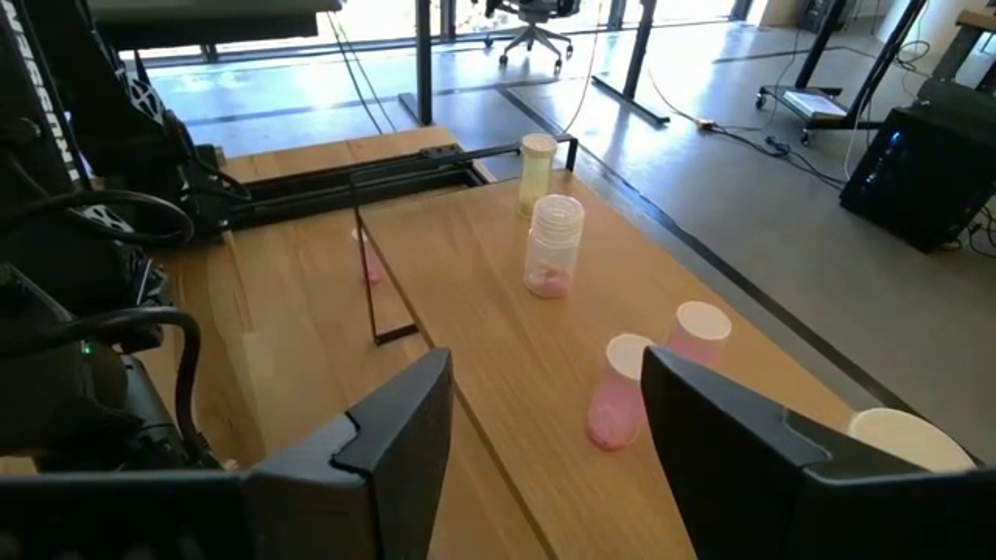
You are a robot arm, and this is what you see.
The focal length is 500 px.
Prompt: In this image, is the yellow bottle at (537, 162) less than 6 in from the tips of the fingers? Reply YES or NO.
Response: NO

